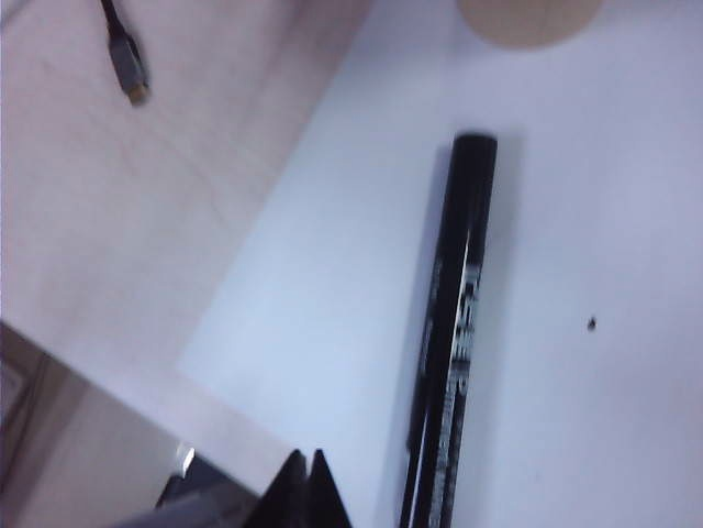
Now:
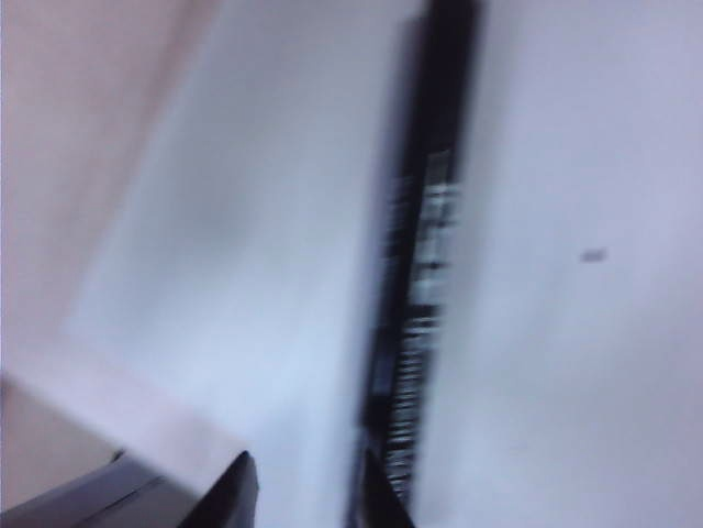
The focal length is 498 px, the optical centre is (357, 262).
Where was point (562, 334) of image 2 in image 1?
[566, 383]
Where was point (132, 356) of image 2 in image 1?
[230, 395]
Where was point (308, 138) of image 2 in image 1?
[368, 230]
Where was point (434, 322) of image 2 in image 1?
[465, 371]
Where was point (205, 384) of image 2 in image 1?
[286, 417]
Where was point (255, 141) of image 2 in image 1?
[329, 232]
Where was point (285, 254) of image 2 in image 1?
[350, 317]
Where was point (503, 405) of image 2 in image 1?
[521, 439]
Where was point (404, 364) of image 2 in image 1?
[442, 404]
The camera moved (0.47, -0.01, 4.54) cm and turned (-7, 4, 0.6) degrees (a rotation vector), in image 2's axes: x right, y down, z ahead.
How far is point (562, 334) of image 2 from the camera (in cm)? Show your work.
Match in image 1: (566, 383)
Lens distortion: small
Corrected for the turn = (566, 383) rotated by (7, -4, -0.6) degrees = (523, 316)
Shift in x = 523 - 562 = -39 px
Pixels from centre = 523 - 357 = 166 px
Depth = (focal length * move right - pixels from centre * move ahead) / shift = (498 * 0.47 - 166 * 4.54) / (-39) = (234.06 - 753.64) / (-39) = -519.58 / (-39) = 13.3 cm
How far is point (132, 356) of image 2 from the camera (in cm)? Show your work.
Match in image 1: (230, 395)
Lens distortion: small
Corrected for the turn = (230, 395) rotated by (7, -4, -0.6) degrees = (197, 335)
Shift in x = 197 - 132 = 65 px
Pixels from centre = 197 - 357 = -160 px
Depth = (focal length * move right - pixels from centre * move ahead) / shift = (498 * 0.47 - (-160) * 4.54) / 65 = (234.06 - (-726.4)) / 65 = 960.46 / 65 = 14.8 cm
